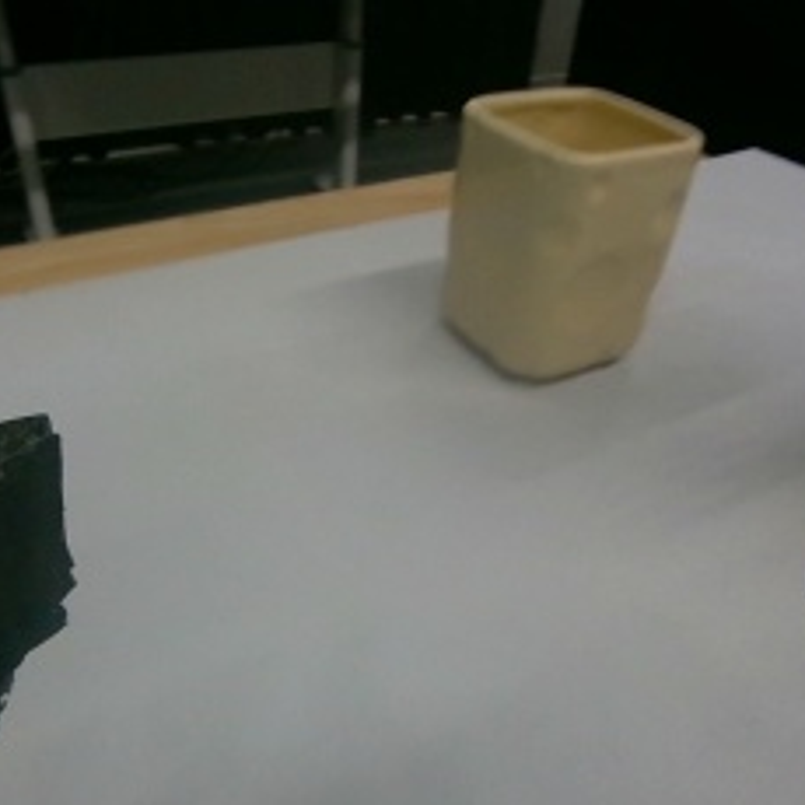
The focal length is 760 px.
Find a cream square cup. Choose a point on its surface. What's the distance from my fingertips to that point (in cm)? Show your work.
Where the fingertips would meet: at (432, 471), depth ≈ 11.4 cm
Cream square cup: at (575, 166), depth ≈ 29.1 cm
Forward = object depth − fingertip depth = 29.1 − 11.4 = 17.7 cm
Right of the fingertips ≈ 7.0 cm
Down from the fingertips ≈ -10.6 cm
Distance = √(forward² + right² + down²) = √(17.7² + 7.0² + (-10.6)²) = 21.8 cm
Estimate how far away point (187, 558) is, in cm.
26.9
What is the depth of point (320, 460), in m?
0.314
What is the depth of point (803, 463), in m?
0.331
